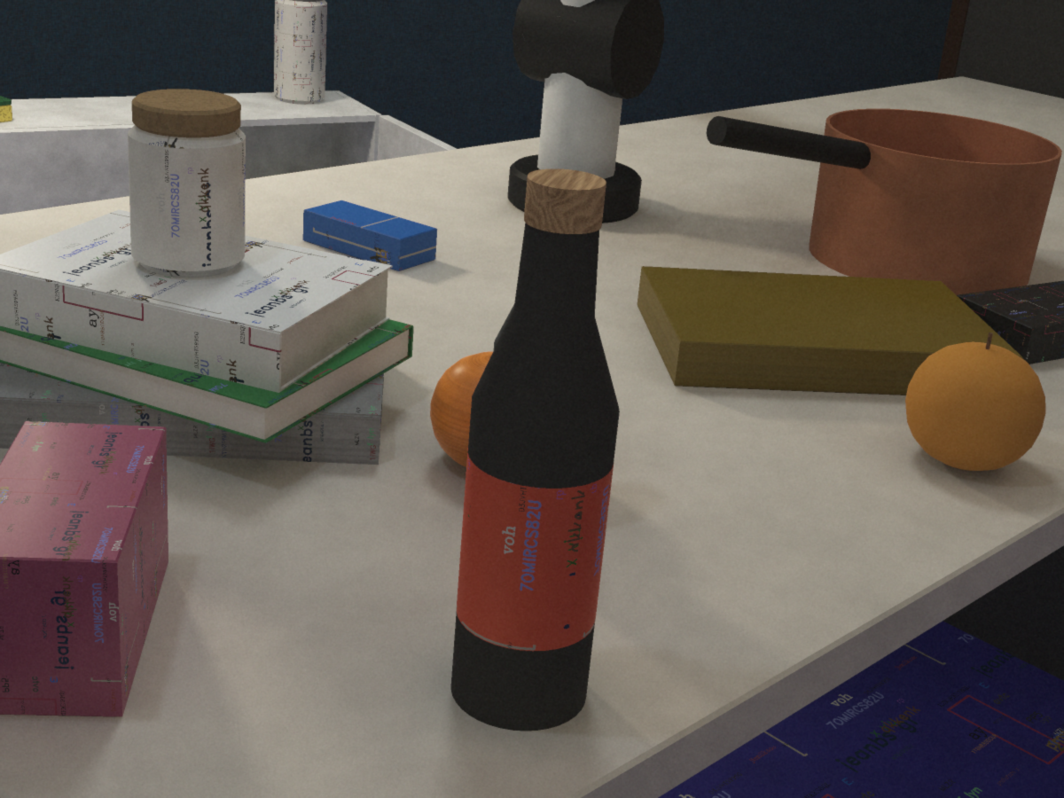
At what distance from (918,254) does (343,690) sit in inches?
29.14

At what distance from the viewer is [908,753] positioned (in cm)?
213.1

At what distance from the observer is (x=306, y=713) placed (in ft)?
2.000

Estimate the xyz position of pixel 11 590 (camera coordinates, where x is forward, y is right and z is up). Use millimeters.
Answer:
(569, -205, -75)

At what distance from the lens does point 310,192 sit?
1.339 m

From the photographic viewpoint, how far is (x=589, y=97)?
129.7 cm

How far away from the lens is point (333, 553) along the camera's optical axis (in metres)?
0.734

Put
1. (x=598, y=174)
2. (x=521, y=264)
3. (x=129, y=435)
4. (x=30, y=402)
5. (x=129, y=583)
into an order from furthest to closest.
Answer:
1. (x=598, y=174)
2. (x=30, y=402)
3. (x=129, y=435)
4. (x=129, y=583)
5. (x=521, y=264)

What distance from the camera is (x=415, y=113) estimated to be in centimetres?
398.8

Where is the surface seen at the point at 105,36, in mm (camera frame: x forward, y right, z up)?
(3502, -1032, 877)

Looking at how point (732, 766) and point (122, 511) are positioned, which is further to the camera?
point (732, 766)

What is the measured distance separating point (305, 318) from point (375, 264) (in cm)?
10.4

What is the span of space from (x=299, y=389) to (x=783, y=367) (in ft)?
1.156

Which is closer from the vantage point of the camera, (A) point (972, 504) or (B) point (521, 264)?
(B) point (521, 264)

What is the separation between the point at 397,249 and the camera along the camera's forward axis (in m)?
1.145

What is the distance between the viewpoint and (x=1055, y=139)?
1850mm

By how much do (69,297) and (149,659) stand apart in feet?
0.862
